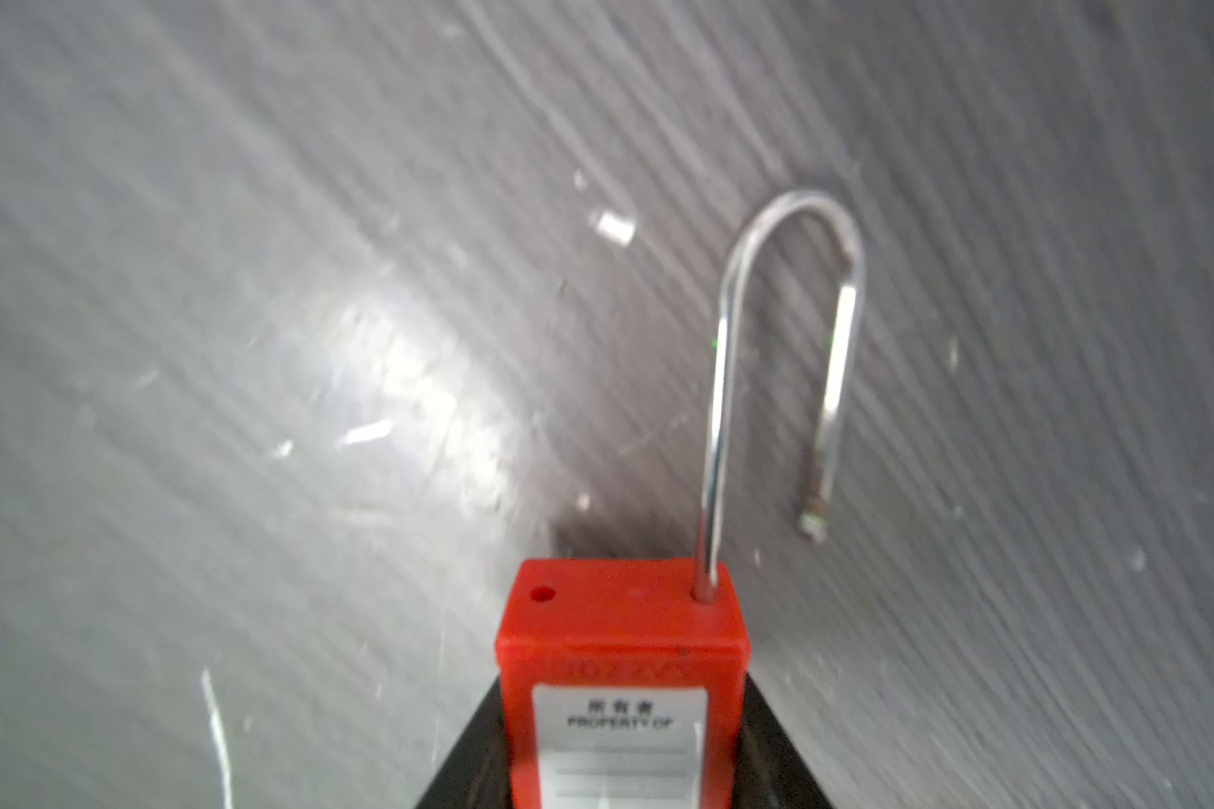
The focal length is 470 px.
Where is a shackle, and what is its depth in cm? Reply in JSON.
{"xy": [793, 202], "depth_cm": 7.4}
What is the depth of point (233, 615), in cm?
10.3
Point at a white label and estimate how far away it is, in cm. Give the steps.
Location: (617, 738)
Edges: (538, 756), (703, 759)
Size in the image = sqrt((703 - 538)^2 + (759 - 756)^2) = 165 px
Actual size: about 2.7 cm
Distance from the camera = focal length * actual size / size in the image = 470 * 2.7 / 165 = 7.7 cm
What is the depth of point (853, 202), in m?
0.074
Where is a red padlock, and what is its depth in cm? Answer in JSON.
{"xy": [621, 638], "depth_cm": 7.1}
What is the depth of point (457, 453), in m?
0.089
